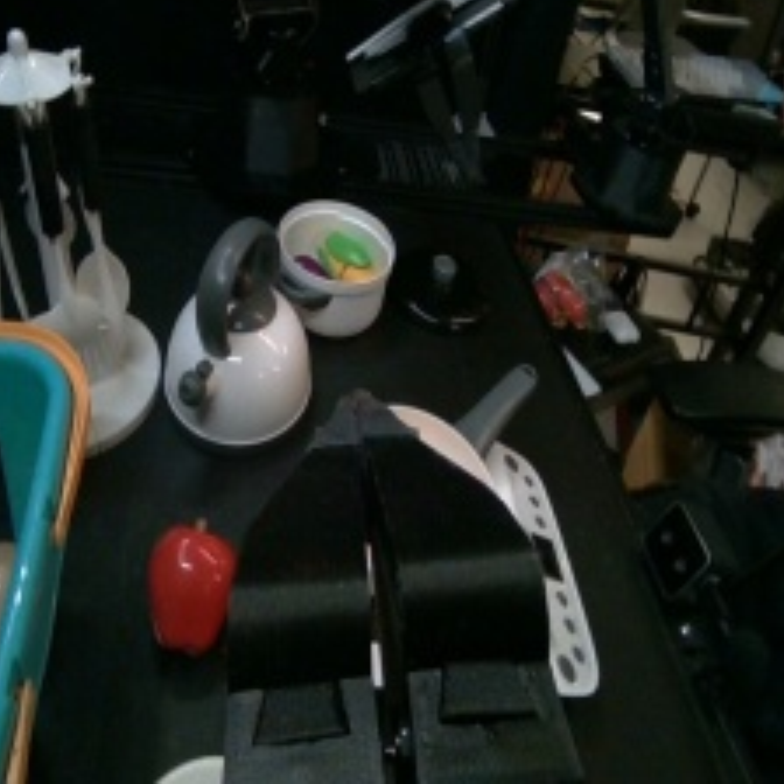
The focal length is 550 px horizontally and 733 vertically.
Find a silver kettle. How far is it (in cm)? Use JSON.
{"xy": [239, 337], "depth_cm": 40.2}
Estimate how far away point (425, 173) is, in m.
0.763
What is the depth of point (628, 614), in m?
0.383
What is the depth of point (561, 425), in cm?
49.0
